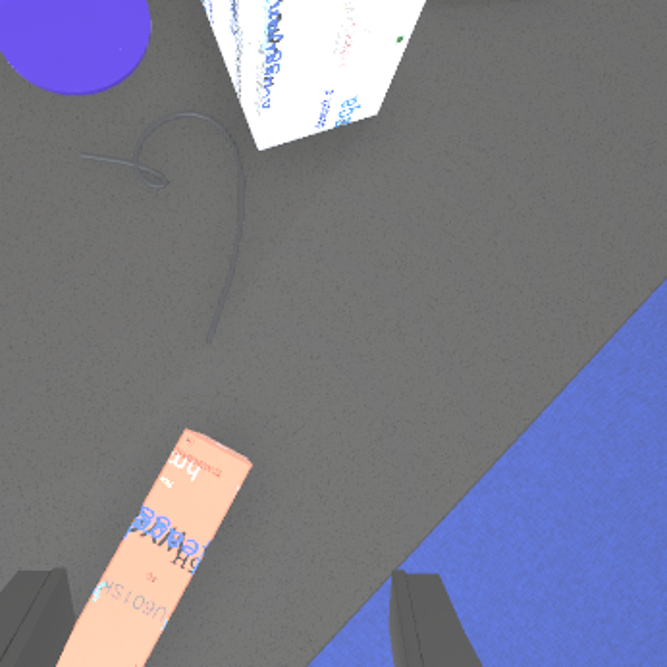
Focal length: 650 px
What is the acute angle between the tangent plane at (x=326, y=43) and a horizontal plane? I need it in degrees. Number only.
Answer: 90
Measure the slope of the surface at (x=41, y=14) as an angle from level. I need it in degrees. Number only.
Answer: 0
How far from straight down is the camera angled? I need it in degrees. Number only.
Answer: 13
